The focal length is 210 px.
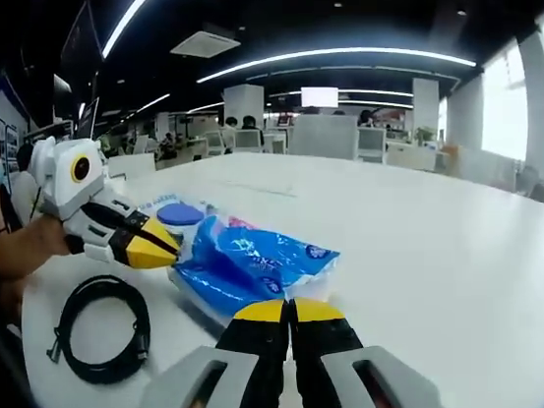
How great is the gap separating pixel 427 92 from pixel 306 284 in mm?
6367

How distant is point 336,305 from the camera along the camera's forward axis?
0.172 metres

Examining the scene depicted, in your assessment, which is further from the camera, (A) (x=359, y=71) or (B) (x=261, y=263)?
(A) (x=359, y=71)

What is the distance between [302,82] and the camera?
4.794m

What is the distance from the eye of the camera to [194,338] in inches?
5.48

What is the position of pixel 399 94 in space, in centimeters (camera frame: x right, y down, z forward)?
(343.3, -302.9, 436.2)

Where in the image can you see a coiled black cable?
(99, 330)

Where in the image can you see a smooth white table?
(463,262)

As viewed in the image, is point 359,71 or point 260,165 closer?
point 260,165

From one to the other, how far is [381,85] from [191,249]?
611.6 centimetres

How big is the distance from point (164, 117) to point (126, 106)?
1380 mm

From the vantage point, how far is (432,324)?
123 mm

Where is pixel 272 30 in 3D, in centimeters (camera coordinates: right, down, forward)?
(-6.4, -296.1, 266.8)

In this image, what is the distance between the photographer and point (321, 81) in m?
4.699

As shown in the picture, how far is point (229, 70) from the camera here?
13.250ft

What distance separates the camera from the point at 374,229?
0.988ft

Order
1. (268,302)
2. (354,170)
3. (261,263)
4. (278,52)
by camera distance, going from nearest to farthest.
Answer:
(268,302)
(261,263)
(354,170)
(278,52)

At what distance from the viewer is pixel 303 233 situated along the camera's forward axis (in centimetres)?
30.3

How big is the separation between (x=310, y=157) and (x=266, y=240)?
34.10 inches
